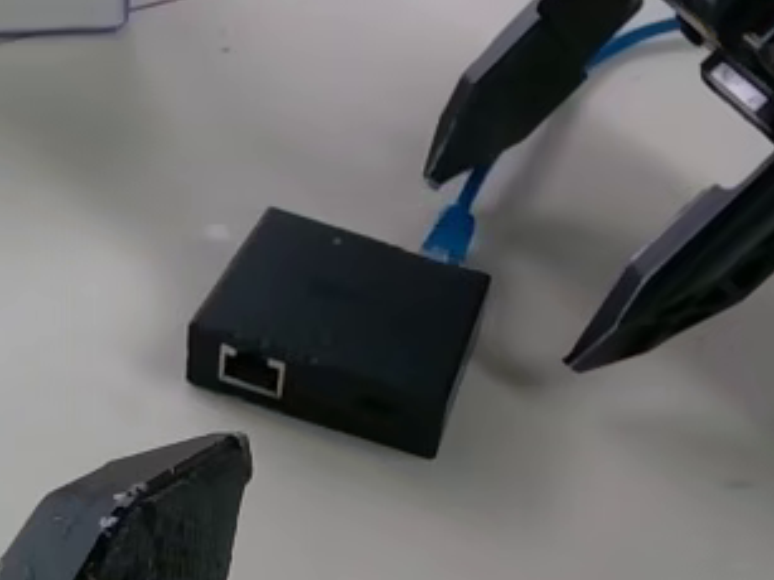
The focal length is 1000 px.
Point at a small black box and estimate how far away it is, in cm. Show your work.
Position in the image: (339, 329)
Endpoints: (214, 290), (462, 368)
Apparent size = √((462 − 214)² + (368 − 290)²) = 260 px
Actual size ≈ 5.4 cm
Depth = focal length × actual size / apparent size = 1000 × 5.4 / 260 = 20.8 cm
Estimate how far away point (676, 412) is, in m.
0.231
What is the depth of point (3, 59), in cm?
27.9
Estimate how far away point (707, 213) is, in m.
0.211
